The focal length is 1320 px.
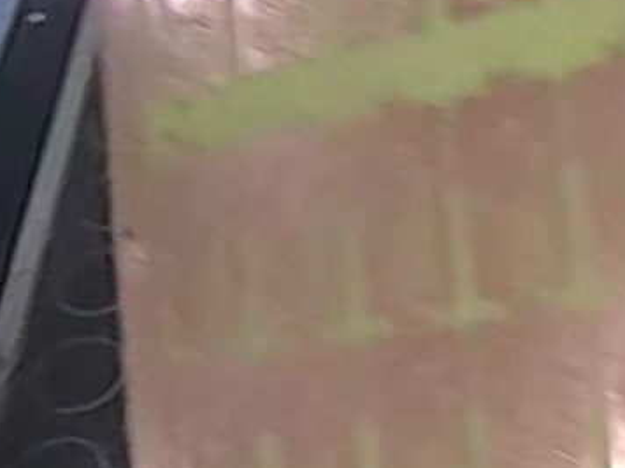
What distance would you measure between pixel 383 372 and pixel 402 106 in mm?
57

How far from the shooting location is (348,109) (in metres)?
0.292

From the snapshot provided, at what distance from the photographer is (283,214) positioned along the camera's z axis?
0.295 meters

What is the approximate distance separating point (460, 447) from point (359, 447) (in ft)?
0.080

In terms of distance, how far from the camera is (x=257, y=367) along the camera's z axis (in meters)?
0.295

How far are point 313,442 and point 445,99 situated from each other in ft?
0.258

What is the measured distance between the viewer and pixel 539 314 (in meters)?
0.258

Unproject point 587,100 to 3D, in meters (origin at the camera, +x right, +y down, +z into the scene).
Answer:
(0.054, -0.026, 0.255)

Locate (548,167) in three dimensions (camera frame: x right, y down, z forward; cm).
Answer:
(4.7, -1.3, 26.0)

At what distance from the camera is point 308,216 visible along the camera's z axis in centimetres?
29.3

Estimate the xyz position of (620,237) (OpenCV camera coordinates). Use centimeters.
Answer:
(5.9, 0.1, 24.7)

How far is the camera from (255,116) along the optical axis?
0.303m

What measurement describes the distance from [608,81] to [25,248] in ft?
1.421

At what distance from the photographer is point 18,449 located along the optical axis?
552 mm

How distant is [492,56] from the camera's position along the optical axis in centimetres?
27.1

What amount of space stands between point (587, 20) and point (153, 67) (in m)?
0.108

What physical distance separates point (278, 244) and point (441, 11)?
0.204ft

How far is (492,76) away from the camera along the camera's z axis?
27.0 centimetres
